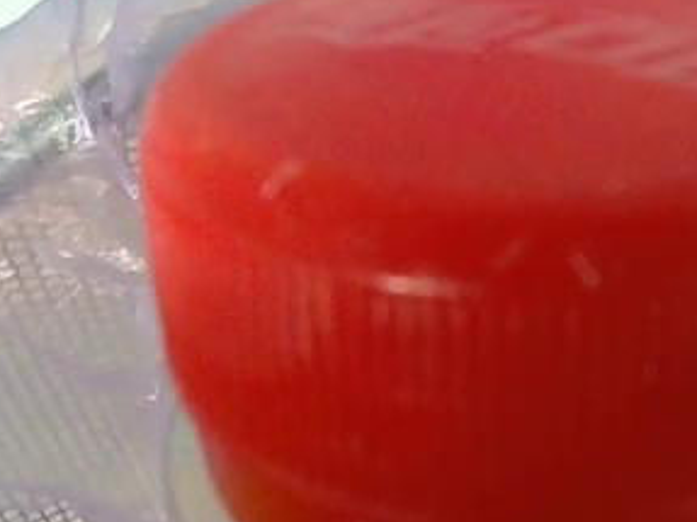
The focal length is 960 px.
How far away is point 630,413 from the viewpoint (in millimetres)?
68

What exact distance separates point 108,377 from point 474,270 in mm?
135

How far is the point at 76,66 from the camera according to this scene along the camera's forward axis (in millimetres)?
148

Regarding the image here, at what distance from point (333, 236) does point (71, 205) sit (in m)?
0.102

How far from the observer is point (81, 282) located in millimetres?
176

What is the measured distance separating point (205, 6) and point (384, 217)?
0.078m

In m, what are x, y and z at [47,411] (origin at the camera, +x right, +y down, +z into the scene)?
(-0.056, 0.029, 0.190)

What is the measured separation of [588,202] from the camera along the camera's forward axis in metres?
0.069

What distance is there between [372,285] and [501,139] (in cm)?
1.8

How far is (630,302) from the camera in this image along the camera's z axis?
0.067 m

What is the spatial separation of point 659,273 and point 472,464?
0.020 meters

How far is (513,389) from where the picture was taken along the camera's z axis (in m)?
0.068

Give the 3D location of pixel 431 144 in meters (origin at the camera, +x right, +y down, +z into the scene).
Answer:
(0.007, -0.009, 0.078)

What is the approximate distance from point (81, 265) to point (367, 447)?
0.366 feet

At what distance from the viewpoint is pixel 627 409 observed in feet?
0.224

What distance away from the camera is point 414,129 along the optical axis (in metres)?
0.080

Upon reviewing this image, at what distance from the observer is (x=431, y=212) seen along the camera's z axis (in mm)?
70

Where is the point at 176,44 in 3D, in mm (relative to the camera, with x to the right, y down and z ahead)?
(-24, -31, 141)
